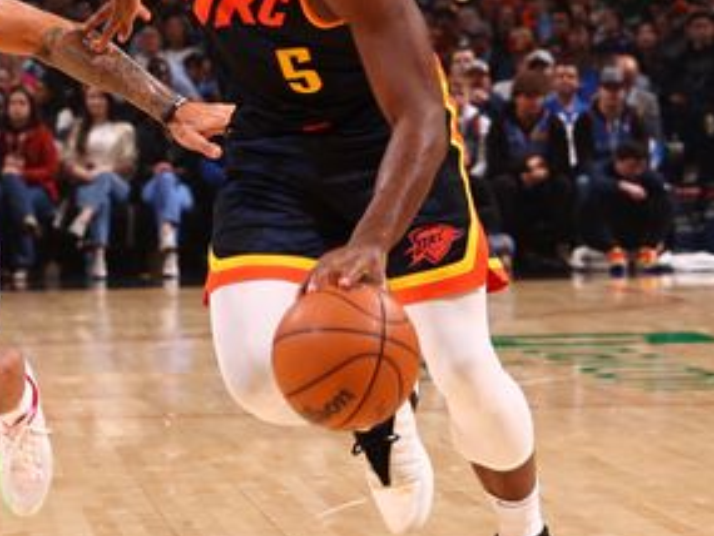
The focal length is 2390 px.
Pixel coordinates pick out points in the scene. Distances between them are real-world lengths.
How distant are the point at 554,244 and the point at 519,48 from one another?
1573mm

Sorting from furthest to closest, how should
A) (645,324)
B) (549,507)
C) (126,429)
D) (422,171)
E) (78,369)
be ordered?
1. (645,324)
2. (78,369)
3. (126,429)
4. (549,507)
5. (422,171)

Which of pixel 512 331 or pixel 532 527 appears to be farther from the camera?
pixel 512 331

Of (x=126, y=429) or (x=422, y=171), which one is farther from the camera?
(x=126, y=429)

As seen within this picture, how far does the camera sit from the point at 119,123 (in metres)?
15.9

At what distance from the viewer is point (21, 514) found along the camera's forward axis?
632 cm

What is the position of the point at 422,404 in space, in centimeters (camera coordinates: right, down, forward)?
(25, 52, 915)

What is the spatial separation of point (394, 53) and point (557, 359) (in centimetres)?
604

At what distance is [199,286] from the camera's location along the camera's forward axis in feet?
51.0

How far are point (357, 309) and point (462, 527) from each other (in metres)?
1.94

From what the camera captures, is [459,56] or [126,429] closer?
[126,429]

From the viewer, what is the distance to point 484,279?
5158mm

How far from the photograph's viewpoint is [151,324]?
1255cm

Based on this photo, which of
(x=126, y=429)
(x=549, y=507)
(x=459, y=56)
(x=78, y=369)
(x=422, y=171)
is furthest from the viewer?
(x=459, y=56)

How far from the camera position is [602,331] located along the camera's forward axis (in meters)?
11.9

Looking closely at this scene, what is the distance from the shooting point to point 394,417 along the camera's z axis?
5.28 meters

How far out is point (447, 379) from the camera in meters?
5.06

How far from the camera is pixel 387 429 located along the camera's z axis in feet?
17.7

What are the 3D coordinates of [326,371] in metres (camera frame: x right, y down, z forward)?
(-0.06, 0.20, 4.55)

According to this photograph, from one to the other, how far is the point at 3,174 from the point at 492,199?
3.25 m

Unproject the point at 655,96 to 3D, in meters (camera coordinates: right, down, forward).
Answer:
(2.12, -1.22, 16.97)

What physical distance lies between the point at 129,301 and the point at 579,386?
5.01 m

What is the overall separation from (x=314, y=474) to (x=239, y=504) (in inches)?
22.0
